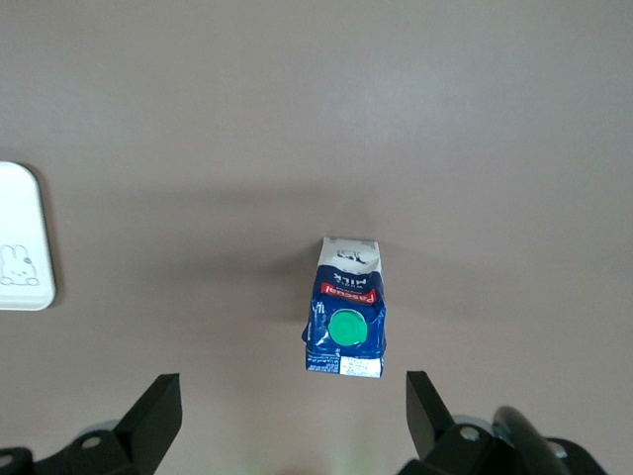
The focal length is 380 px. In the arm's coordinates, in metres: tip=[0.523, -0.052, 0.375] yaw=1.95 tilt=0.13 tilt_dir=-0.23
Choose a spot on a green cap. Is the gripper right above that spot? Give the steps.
Green cap: pixel (348, 327)
Spot straight below the gripper: (329, 221)
Gap right in the picture ≈ 0.025 m
Gap up in the picture ≈ -0.058 m
Picture right, in the arm's axes = (cos(yaw), sin(yaw)) = (cos(1.95), sin(1.95)) = (-0.370, 0.929)
Picture up, in the arm's axes = (-sin(yaw), cos(yaw)) = (-0.929, -0.370)
Move = gap right · picture right + gap up · picture up = 0.025 · (-0.370, 0.929) + (-0.058) · (-0.929, -0.370) = (0.045, 0.045) m
Target = tip + move = (0.523, -0.052) + (0.045, 0.045) = (0.568, -0.007) m
Length of the move = √(0.045² + 0.045²) = 0.064 m
Lined up (within 0.02 m)? 0.064 ≥ 0.02, so no
